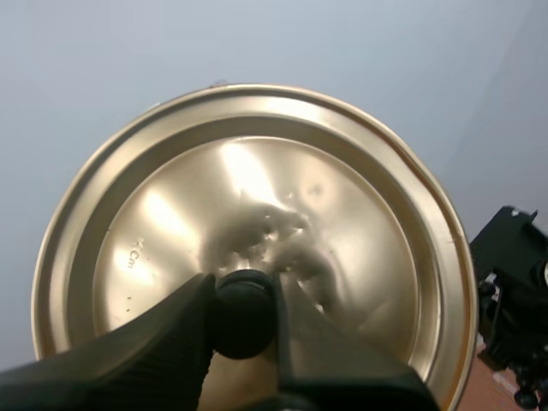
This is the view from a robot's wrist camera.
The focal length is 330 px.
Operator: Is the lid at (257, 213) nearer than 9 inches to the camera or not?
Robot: Yes.
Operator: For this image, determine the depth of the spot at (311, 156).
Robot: 5.7 inches.
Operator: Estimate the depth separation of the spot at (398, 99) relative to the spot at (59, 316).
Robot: 14.7 inches.
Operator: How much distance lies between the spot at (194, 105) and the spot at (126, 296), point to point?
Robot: 3.4 inches.
